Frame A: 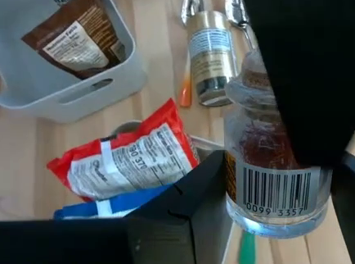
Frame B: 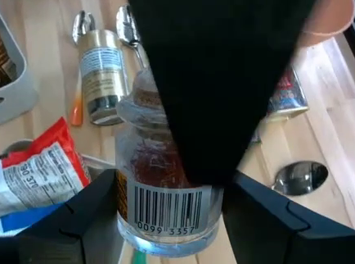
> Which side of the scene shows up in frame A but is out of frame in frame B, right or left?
left
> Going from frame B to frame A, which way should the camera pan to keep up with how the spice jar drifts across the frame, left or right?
right
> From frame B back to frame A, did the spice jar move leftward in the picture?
no
